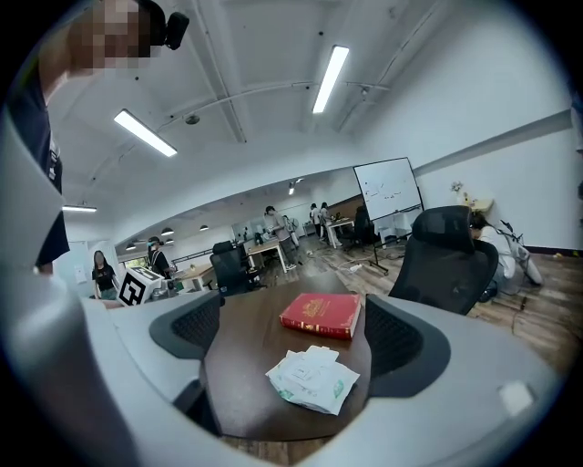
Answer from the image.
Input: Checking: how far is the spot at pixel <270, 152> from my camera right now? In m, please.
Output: 3.136 metres
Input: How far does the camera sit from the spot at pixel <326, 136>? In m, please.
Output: 3.237 metres
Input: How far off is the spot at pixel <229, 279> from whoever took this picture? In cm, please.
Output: 208.0 centimetres
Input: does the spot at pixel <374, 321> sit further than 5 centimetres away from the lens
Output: Yes
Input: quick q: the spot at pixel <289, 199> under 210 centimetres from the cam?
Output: No
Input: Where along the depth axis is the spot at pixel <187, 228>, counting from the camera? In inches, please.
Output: 167.1 inches
